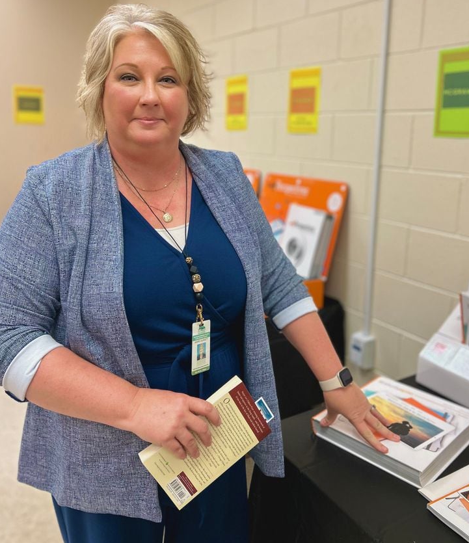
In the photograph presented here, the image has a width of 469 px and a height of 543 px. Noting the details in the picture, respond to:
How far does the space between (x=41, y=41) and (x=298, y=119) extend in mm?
2482

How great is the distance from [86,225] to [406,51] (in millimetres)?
1440

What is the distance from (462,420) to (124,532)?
0.77 metres

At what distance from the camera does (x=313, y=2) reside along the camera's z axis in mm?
2162

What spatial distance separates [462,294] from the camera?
4.51 feet

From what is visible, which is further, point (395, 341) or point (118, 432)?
point (395, 341)

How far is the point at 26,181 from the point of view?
0.88m

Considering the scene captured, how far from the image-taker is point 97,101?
38.3 inches

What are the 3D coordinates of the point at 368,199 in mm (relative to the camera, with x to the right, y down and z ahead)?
(535, -288, 2059)

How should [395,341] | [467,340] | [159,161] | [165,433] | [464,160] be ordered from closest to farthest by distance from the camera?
[165,433]
[159,161]
[467,340]
[464,160]
[395,341]

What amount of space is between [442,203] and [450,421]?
33.8 inches

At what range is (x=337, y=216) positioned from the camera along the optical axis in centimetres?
218

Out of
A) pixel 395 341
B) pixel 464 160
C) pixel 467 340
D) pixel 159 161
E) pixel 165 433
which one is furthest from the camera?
pixel 395 341

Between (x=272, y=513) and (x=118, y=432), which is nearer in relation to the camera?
(x=118, y=432)

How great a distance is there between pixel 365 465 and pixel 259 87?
200cm

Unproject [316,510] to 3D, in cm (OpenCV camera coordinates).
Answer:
(16, 48, 104)

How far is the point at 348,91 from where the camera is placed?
207 cm

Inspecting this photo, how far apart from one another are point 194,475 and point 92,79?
29.4 inches

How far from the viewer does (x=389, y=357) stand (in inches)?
82.1

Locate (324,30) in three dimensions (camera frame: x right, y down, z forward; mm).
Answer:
(374, -1006, 2134)

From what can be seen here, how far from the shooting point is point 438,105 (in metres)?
1.73

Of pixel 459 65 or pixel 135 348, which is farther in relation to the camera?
pixel 459 65

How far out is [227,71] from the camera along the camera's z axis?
279 centimetres
